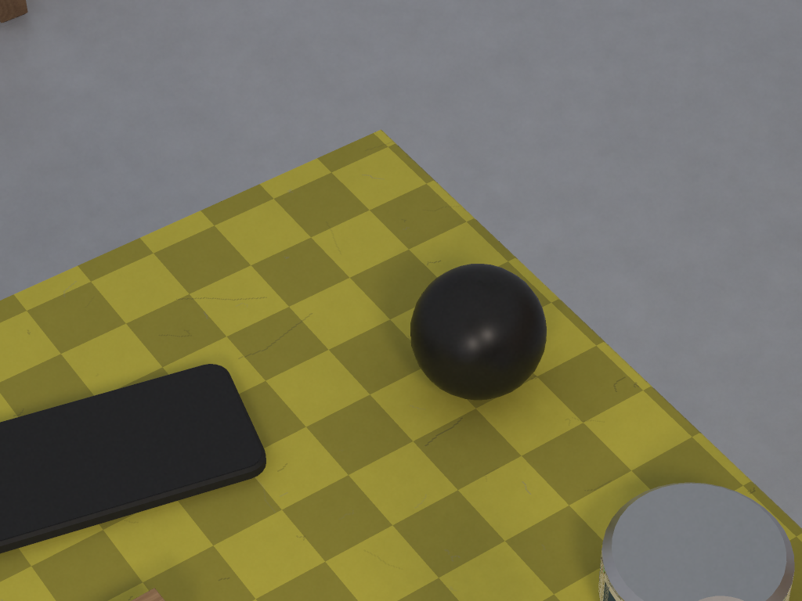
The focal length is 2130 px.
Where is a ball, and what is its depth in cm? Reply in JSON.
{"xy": [478, 332], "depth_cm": 100.9}
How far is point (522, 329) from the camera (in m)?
1.016
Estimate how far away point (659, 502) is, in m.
0.963
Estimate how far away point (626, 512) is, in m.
0.959
